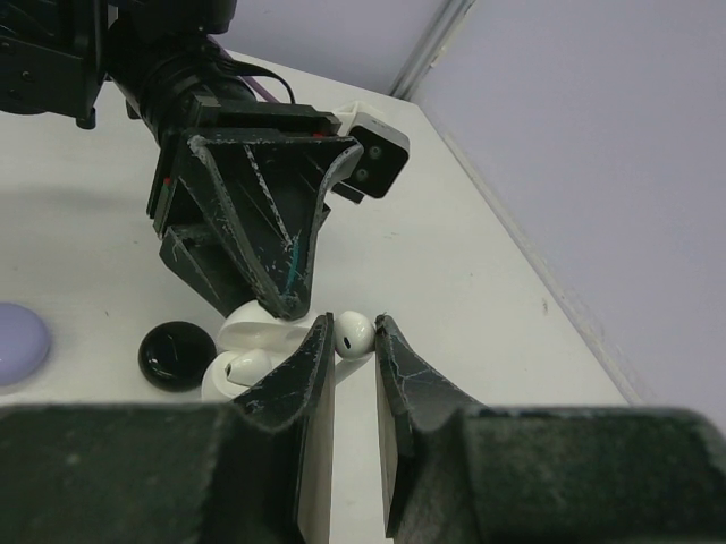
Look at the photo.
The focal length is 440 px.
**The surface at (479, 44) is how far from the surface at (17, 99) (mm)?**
Approx. 671 millimeters

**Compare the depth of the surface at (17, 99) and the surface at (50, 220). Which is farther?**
The surface at (50, 220)

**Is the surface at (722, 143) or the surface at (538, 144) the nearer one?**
The surface at (722, 143)

